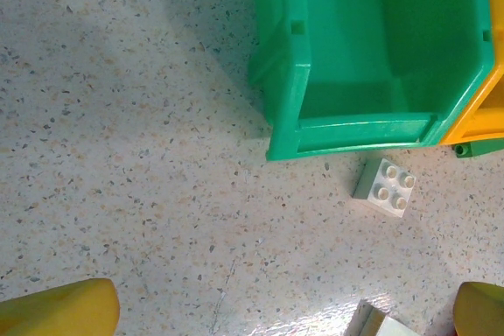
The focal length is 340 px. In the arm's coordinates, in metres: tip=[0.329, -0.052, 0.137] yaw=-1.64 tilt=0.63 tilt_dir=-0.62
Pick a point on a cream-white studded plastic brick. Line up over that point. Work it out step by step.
Cream-white studded plastic brick: at (386, 185)
Going straight down, the gripper lands at: (213, 240)
Offset right in the picture ≈ 0.114 m
Offset up in the picture ≈ 0.034 m
Picture right, in the arm's axes = (cos(yaw), sin(yaw)) = (cos(-1.64), sin(-1.64)) = (-0.069, -0.998)
Picture up, in the arm's axes = (-sin(yaw), cos(yaw)) = (0.998, -0.069)
Move = offset right × picture right + offset up × picture up = 0.114 × (-0.069, -0.998) + 0.034 × (0.998, -0.069) = (0.026, -0.116) m
Goal = tip + move = (0.329, -0.052) + (0.026, -0.116) = (0.355, -0.168) m
Length of the move = √(0.026² + (-0.116)²) = 0.119 m
Lined up already (within 0.02 m)? 0.119 ≥ 0.02, so no
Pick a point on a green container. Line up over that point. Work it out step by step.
Green container: at (374, 54)
Going straight down, the gripper lands at: (213, 240)
Offset right in the picture ≈ 0.115 m
Offset up in the picture ≈ 0.130 m
Picture right, in the arm's axes = (cos(yaw), sin(yaw)) = (cos(-1.64), sin(-1.64)) = (-0.069, -0.998)
Picture up, in the arm's axes = (-sin(yaw), cos(yaw)) = (0.998, -0.069)
Move = offset right × picture right + offset up × picture up = 0.115 × (-0.069, -0.998) + 0.130 × (0.998, -0.069) = (0.122, -0.124) m
Goal = tip + move = (0.329, -0.052) + (0.122, -0.124) = (0.451, -0.176) m
Length of the move = √(0.122² + (-0.124)²) = 0.174 m
Lined up already (within 0.02 m)? 0.174 ≥ 0.02, so no
